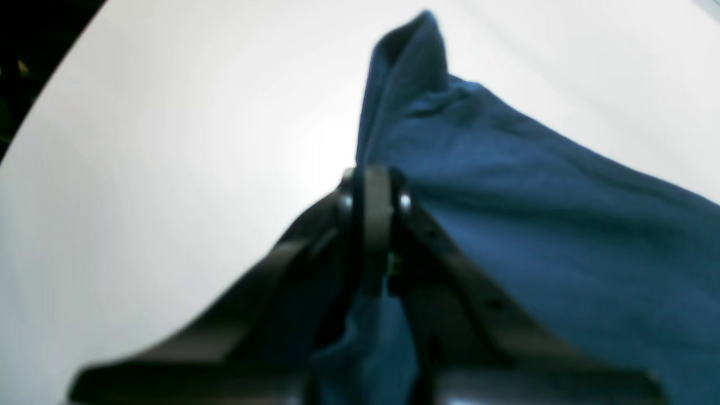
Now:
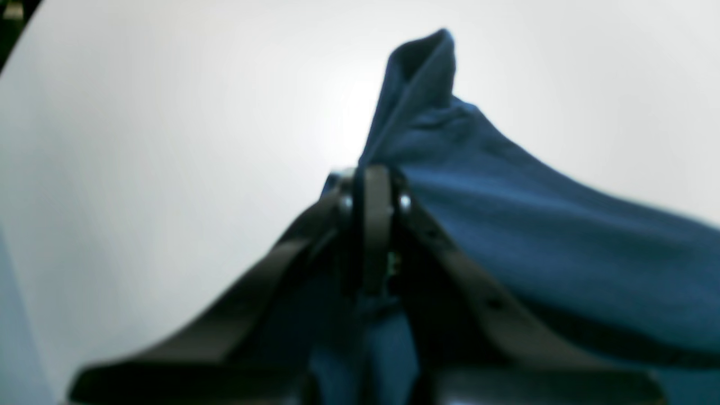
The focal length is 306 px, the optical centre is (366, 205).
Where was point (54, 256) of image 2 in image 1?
out of view
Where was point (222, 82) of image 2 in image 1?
[191, 251]
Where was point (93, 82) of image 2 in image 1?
[55, 253]
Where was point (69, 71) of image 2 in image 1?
[31, 239]
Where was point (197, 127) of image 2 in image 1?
[161, 306]
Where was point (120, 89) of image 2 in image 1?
[83, 261]
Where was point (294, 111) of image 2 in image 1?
hidden
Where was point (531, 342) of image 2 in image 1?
on the gripper
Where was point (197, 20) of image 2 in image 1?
[171, 179]
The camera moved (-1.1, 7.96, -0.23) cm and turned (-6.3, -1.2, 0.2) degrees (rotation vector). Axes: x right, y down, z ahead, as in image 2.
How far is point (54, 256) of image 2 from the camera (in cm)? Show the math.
Same point in image 1: out of view, so can't triangulate
Estimated depth ≈ 14.8 cm
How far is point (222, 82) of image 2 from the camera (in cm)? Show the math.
Same point in image 1: (191, 251)
Lens distortion: small
Without the rotation = (191, 251) rotated by (6.3, 1.2, -0.2) degrees = (201, 217)
Disparity in y = 217 − 82 = 135 px
Pixels from centre = 217 − 205 = 12 px
Depth = (focal length × move down − pixels from centre × move ahead) ÷ disparity = (306 × 7.96 − 12 × (-0.23)) ÷ 135 = (2435.76 − (-2.76)) ÷ 135 = 2438.52 ÷ 135 = 18.1 cm
